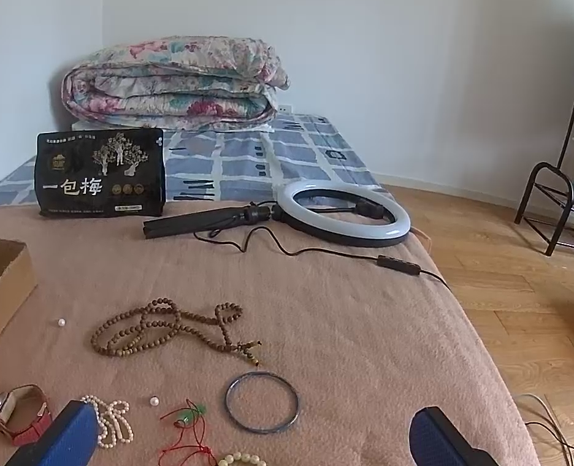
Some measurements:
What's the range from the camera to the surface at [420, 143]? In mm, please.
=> 1795 mm.
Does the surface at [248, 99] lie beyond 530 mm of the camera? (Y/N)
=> Y.
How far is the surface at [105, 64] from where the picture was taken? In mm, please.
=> 1013 mm.
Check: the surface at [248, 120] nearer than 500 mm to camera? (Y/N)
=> N.
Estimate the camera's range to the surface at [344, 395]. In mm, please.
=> 342 mm.
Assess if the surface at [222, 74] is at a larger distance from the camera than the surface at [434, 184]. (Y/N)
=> N.
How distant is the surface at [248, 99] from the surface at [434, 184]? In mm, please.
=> 1167 mm.
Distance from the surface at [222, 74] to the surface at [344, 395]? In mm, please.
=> 1048 mm.
